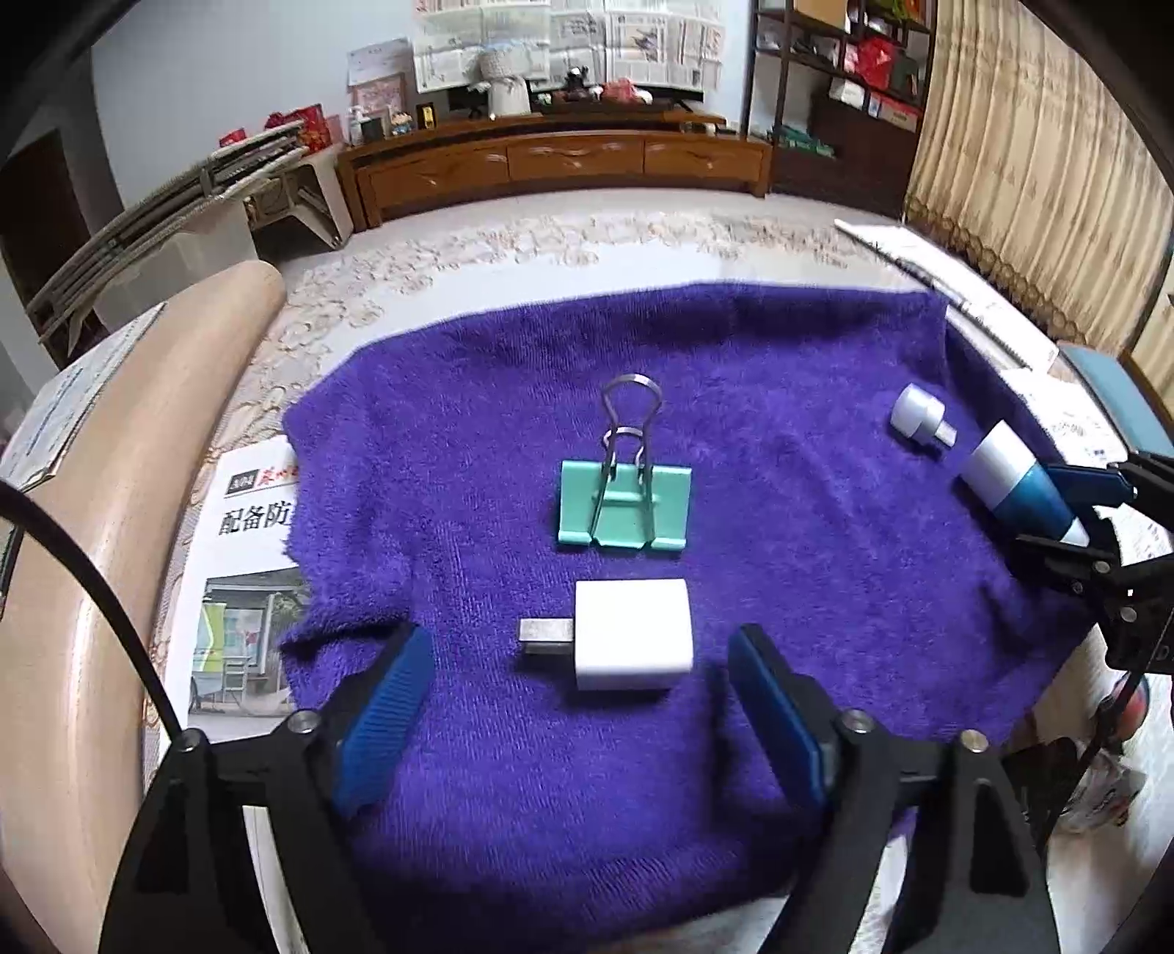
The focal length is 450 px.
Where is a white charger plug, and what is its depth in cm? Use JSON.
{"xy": [629, 634], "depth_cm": 10.6}
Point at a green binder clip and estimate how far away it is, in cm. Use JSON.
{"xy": [613, 505], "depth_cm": 14.3}
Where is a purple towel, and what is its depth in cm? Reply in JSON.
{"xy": [544, 816], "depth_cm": 10.1}
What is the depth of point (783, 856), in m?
0.088
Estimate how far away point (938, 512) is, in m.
0.153
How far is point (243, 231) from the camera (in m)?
0.877
